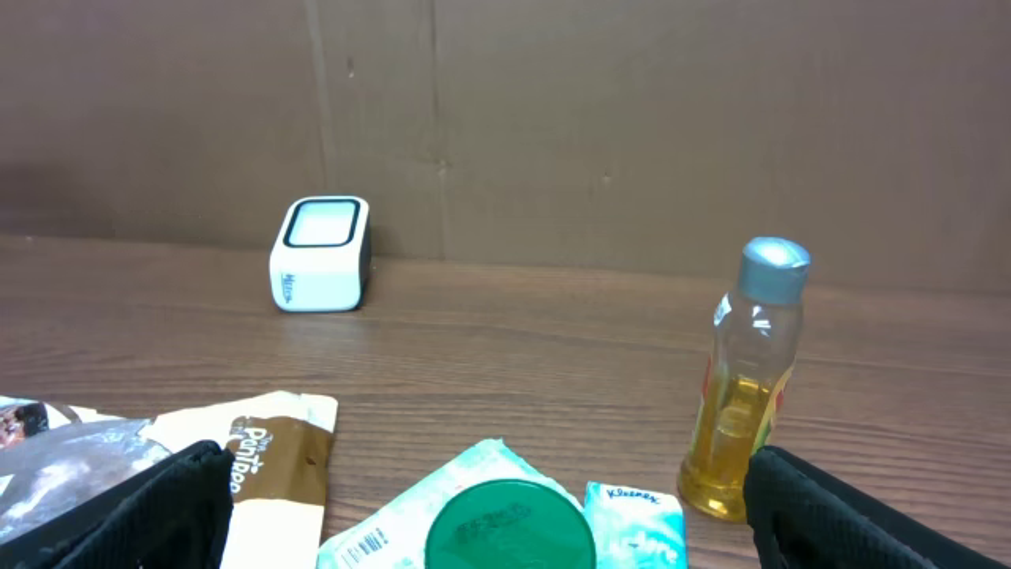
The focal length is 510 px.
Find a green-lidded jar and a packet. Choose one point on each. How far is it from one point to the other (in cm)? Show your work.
Green-lidded jar: at (507, 527), depth ≈ 19.0 cm
Packet: at (634, 516), depth ≈ 27.0 cm
Offset in the image plane ≈ 7.5 cm
Depth offset = 27.0 - 19.0 = 8.0 cm
Total distance = √(offset in the image plane² + depth offset²) = √(7.5² + 8.0²) = 11.0 cm
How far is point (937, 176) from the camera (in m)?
0.524
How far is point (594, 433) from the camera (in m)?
0.368
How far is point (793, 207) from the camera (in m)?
0.560
